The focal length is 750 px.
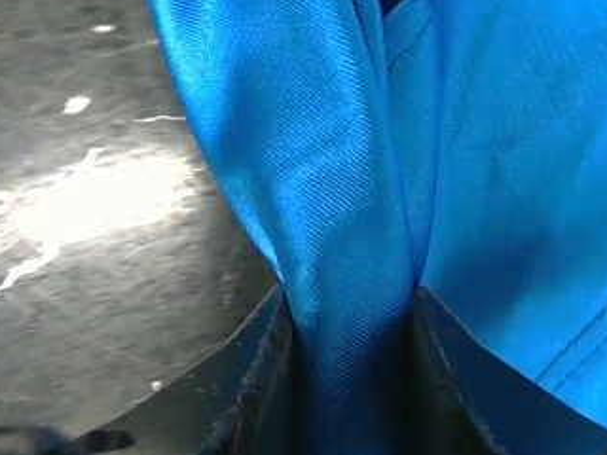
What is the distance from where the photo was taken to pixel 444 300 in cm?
14.7

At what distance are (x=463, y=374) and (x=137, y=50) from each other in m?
0.085

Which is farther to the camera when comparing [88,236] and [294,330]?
[88,236]

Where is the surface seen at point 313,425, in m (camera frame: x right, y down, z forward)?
(0.002, 0.033, 0.125)

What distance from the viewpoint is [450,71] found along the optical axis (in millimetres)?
137

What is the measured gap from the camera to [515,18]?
0.443 feet

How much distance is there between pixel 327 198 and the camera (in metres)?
0.122

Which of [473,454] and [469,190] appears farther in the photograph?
[469,190]

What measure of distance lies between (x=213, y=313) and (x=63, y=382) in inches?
1.34

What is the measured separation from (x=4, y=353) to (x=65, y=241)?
0.027 m

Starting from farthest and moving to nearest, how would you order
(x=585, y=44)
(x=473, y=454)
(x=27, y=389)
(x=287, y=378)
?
(x=27, y=389), (x=585, y=44), (x=287, y=378), (x=473, y=454)

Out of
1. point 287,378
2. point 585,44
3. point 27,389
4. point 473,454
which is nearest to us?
point 473,454

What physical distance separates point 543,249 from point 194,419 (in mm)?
90

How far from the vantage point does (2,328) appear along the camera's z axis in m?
0.154

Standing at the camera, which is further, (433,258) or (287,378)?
(433,258)

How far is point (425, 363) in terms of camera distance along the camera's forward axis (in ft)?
0.347

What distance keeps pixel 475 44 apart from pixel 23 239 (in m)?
0.094

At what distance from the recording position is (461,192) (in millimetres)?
143

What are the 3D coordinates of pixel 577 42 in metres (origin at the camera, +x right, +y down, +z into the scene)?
(0.052, -0.035, 0.136)

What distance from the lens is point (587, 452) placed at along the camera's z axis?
2.69 inches

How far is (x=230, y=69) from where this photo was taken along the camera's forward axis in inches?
4.89

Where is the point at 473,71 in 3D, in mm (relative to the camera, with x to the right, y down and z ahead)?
(32, -30, 137)
